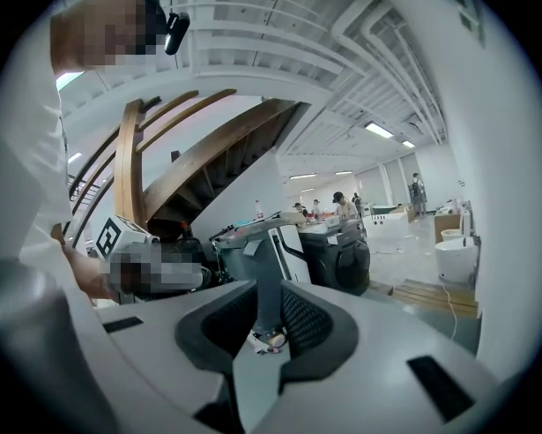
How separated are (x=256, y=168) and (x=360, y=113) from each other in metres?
2.319

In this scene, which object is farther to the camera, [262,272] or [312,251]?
[312,251]

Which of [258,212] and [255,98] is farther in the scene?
[255,98]

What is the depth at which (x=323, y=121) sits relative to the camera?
179.1cm

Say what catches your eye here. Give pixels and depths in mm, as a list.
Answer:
- black front-loading washing machine (345, 255): 1083 mm

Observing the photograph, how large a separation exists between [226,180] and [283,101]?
57.11 inches

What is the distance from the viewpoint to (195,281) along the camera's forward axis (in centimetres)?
14.7

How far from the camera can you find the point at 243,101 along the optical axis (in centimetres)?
202.1

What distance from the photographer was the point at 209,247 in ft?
6.268

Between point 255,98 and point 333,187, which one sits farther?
point 333,187

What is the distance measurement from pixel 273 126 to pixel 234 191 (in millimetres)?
1199

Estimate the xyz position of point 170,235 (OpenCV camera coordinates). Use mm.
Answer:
(-1206, 220, 1359)

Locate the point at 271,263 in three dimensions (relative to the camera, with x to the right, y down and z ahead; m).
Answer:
(0.000, 0.340, 0.943)

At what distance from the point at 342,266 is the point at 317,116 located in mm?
1996

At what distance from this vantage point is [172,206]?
4.054ft

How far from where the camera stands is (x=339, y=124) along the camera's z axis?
1.942 meters

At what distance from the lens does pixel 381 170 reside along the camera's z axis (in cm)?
465.2

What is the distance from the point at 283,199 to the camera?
8.615 feet
